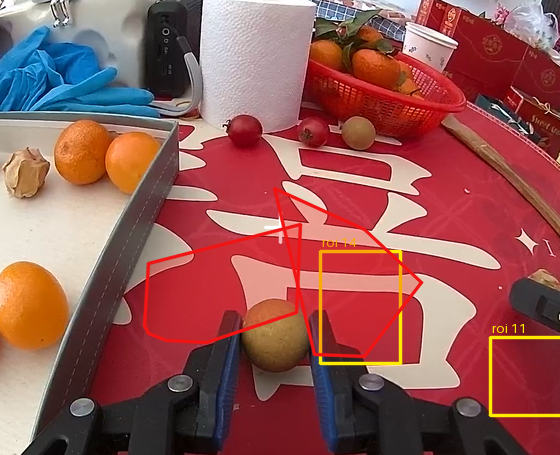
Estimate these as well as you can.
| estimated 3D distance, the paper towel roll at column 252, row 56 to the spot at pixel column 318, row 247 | 12.7 cm |
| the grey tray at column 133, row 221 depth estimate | 12.9 cm |
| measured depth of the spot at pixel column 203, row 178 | 19.1 cm |
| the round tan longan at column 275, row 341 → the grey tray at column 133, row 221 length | 7.7 cm |
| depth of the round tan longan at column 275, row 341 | 10.4 cm |
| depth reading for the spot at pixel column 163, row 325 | 12.6 cm |
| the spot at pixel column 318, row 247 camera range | 16.8 cm |
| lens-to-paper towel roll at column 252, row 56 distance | 18.8 cm |
